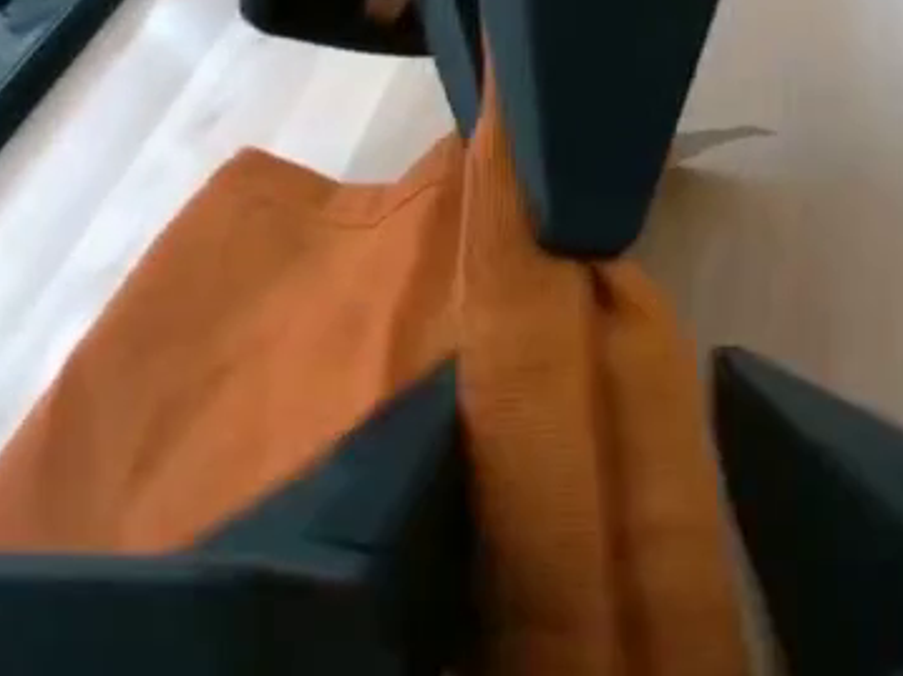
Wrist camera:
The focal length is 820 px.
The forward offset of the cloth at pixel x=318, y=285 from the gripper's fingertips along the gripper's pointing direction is 103 mm.
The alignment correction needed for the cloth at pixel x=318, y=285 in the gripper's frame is 65 mm to the left and 25 mm down.
